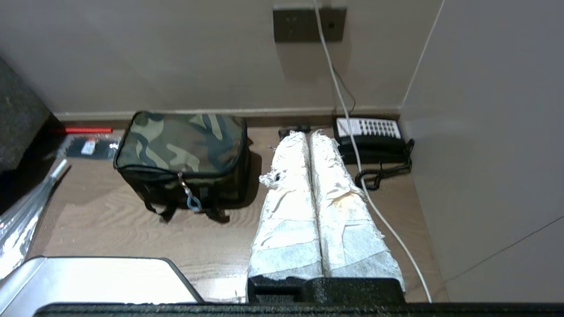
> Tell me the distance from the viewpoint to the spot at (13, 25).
About 69.7 cm
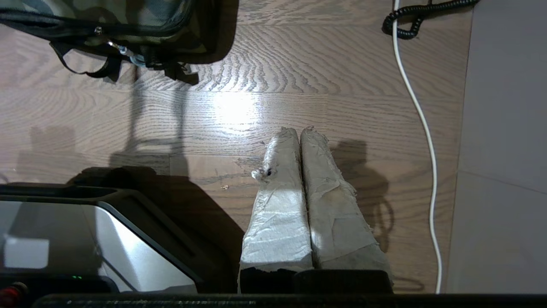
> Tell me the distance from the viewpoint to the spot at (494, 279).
About 46.4 cm
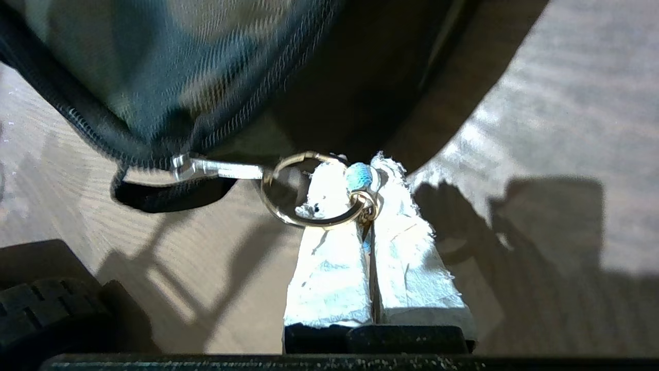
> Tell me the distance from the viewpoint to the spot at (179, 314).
About 33.2 cm
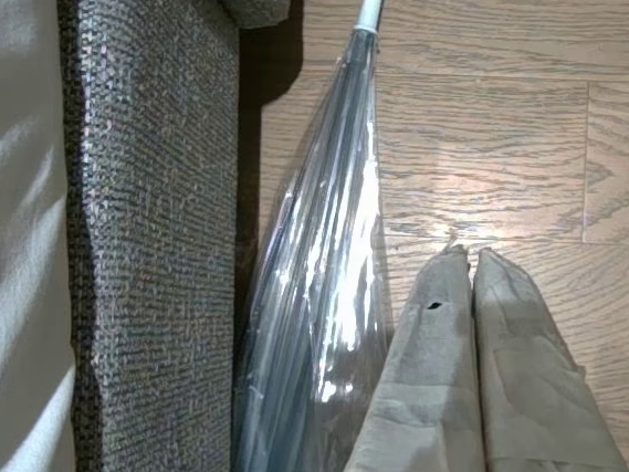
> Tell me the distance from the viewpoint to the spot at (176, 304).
About 36.0 cm
